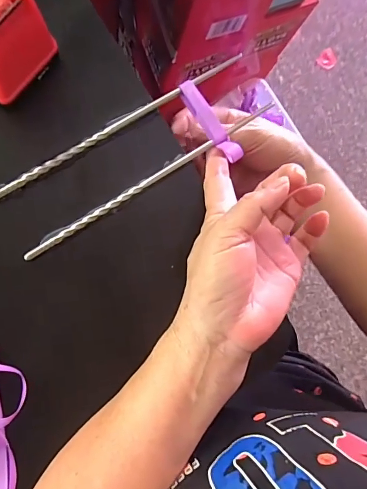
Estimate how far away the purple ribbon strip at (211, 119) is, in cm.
29.6
